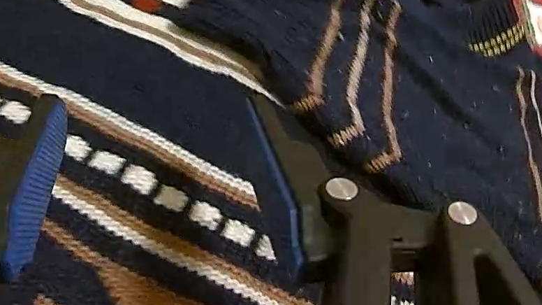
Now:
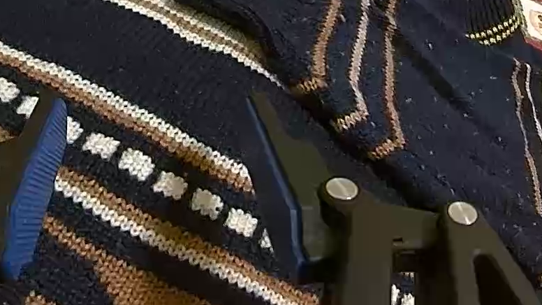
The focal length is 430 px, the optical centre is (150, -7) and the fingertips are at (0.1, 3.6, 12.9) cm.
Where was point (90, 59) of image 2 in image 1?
[97, 83]
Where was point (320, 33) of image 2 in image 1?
[318, 53]
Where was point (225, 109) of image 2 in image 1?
[225, 126]
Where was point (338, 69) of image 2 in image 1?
[335, 86]
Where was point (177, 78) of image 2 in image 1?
[179, 99]
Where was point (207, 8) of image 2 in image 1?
[209, 32]
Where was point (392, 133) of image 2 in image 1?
[388, 146]
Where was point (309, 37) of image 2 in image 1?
[307, 57]
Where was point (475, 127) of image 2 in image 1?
[476, 138]
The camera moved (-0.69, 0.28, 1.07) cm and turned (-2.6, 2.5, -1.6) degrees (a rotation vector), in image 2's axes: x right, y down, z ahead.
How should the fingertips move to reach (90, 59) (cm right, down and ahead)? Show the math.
In image 1: (97, 83)
Lens distortion: small
Corrected for the turn = (97, 83) rotated by (2.6, -2.5, 1.6) degrees = (76, 62)
Disparity in x = 76 − 90 = -14 px
Pixels from centre = 76 − 150 = -74 px
Depth = (focal length × move right − pixels from centre × move ahead) ÷ disparity = (430 × (-0.69) − (-74) × 1.07) ÷ (-14) = (-296.7 − (-79.18)) ÷ (-14) = -217.52 ÷ (-14) = 15.5 cm
Right of the camera = (x − centre x) × depth ÷ focal length = (90 − 150) × 15.5 ÷ 430 = -2.2 cm
Down from the camera = (y − centre y) × depth ÷ focal length = (59 − (-7)) × 15.5 ÷ 430 = 2.4 cm
From the fingertips = (right, down, depth) − fingertips = (-2.2, 2.4, 15.5) − (0.1, 3.6, 12.9) = (-2.3, -1.2, 2.6) cm
Is that point where the fingertips would close? no
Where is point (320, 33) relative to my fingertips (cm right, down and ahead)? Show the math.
In image 1: (318, 53)
Lens distortion: noticeable, but triangulation still works here
Corrected for the turn = (318, 53) rotated by (2.6, -2.5, 1.6) degrees = (294, 37)
Disparity in x = 294 − 320 = -26 px
Pixels from centre = 294 − 150 = 144 px
Depth = (focal length × move right − pixels from centre × move ahead) ÷ disparity = (430 × (-0.69) − 144 × 1.07) ÷ (-26) = (-296.7 − 154.08) ÷ (-26) = -450.78 ÷ (-26) = 17.3 cm
Right of the camera ≈ 7.2 cm
Down from the camera ≈ 1.7 cm
From the fingertips = (right, down, depth) − fingertips = (7.2, 1.7, 17.3) − (0.1, 3.6, 12.9) = (7.1, -1.9, 4.4) cm
Is that point where the fingertips would close? no
